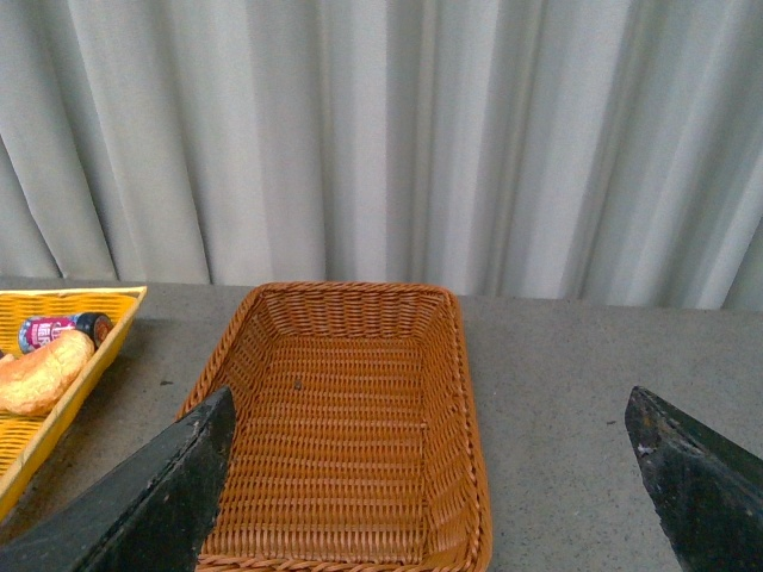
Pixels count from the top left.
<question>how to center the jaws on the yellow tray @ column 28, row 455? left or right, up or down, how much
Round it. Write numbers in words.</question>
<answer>Twenty-nine centimetres left and twenty-three centimetres down</answer>
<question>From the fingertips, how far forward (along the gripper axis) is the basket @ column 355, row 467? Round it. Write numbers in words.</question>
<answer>Twenty centimetres</answer>
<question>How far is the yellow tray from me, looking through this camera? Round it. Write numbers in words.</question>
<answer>Thirty-seven centimetres</answer>
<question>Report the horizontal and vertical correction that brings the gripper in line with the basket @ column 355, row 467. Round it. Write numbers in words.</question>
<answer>Three centimetres left and twenty-six centimetres down</answer>
